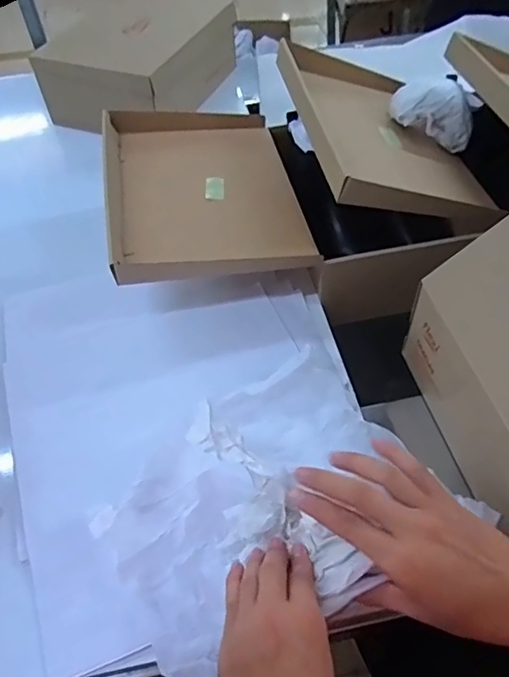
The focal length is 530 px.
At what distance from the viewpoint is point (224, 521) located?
53.3 cm

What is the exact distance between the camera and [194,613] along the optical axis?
0.482 m

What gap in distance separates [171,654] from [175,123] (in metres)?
0.758

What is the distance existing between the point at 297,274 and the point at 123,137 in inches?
14.10

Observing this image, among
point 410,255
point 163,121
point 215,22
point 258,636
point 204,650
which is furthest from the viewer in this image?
point 215,22

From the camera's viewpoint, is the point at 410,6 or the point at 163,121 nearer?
the point at 163,121

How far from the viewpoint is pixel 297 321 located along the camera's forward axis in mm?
709

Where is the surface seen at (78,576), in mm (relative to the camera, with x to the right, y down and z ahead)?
(-175, 236, 520)

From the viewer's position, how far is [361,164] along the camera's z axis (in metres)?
0.656

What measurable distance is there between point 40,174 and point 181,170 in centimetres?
49.2

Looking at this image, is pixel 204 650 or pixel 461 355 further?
pixel 461 355

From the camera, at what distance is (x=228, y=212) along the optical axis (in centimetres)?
74.1

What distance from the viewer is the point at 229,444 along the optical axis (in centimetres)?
48.1

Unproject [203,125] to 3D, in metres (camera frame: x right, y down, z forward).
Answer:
(-0.086, -0.357, 0.896)

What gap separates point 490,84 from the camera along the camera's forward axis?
0.734 m

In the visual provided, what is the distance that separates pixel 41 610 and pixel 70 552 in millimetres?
56

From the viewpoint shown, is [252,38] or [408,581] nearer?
[408,581]

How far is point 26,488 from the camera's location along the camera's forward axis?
22.19 inches

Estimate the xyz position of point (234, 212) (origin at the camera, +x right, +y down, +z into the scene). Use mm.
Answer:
(-28, -177, 744)

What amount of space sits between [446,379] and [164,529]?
1.115ft

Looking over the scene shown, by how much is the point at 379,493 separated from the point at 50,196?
1004 millimetres

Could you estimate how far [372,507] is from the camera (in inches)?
16.40

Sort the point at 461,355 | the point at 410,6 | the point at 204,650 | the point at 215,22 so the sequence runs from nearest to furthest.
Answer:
the point at 204,650
the point at 461,355
the point at 215,22
the point at 410,6
